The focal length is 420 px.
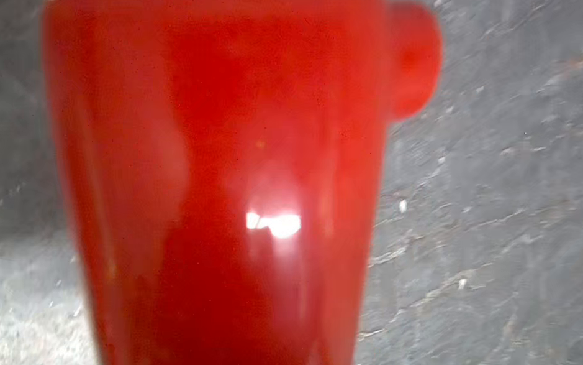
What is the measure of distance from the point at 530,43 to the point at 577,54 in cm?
5.1

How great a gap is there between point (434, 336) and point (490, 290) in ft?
0.177

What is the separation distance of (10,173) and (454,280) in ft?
0.816

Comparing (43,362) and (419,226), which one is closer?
(43,362)

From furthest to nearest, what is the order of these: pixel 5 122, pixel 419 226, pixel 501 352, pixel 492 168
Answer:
pixel 501 352
pixel 492 168
pixel 419 226
pixel 5 122

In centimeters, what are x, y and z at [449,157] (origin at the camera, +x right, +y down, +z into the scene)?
(8.5, -1.1, 25.0)

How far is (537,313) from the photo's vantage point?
33.9 centimetres

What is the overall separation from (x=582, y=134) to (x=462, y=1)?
0.154 meters

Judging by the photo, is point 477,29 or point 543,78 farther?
point 543,78

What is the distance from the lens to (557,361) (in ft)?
1.224

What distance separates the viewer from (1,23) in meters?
0.122

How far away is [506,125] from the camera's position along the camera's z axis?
0.900 feet

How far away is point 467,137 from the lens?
0.839 feet

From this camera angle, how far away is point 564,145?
12.41 inches

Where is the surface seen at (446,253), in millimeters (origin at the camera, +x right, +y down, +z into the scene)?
(91, 41, 263)

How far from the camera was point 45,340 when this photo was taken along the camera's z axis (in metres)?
0.137

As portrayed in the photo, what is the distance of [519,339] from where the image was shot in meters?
0.330

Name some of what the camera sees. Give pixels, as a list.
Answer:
- red flashlight [216, 236]
- small red nub [413, 55]
